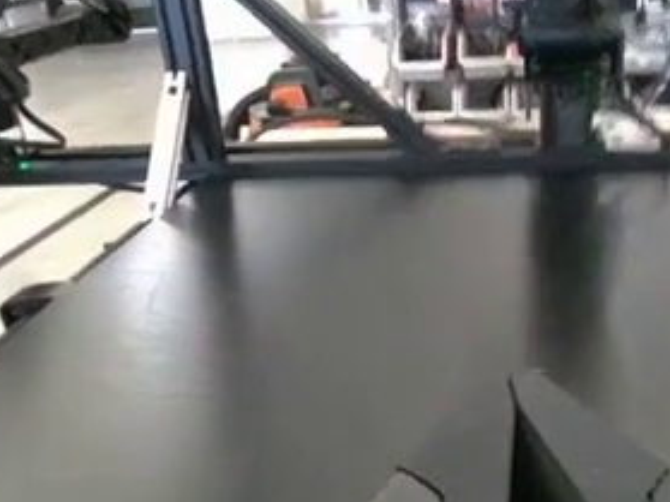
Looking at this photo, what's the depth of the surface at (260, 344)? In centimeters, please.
46.4 cm.
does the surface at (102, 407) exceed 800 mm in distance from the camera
Nope.
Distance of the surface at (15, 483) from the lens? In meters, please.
0.370 m.
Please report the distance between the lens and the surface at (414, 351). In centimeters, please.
43.4 cm.
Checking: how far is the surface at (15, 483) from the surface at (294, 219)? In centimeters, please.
33.3 cm.
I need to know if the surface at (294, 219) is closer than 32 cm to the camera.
Nope.
